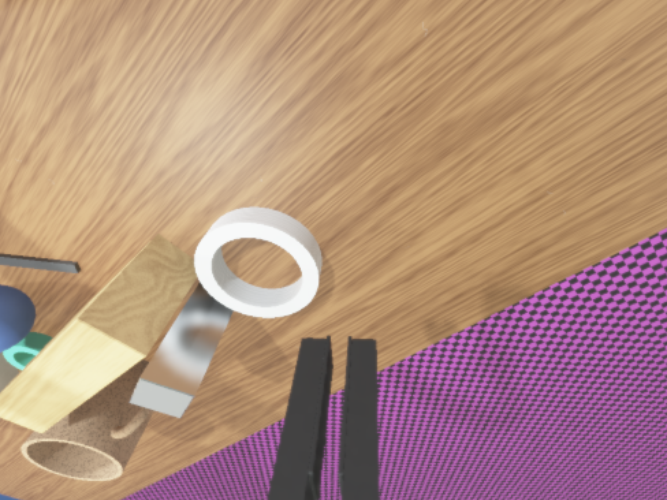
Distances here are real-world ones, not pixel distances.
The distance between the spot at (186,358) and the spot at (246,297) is 6.8 cm.
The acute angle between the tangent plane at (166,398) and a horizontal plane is 0 deg.
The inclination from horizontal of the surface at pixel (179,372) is 90 deg.
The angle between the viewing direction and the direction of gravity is 37 deg.
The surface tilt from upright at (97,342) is 90 deg.
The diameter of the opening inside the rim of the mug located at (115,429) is 8.3 cm.
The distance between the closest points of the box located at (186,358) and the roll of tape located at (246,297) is 0.7 cm.
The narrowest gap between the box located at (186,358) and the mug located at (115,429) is 9.5 cm.
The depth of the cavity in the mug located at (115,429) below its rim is 9.0 cm.
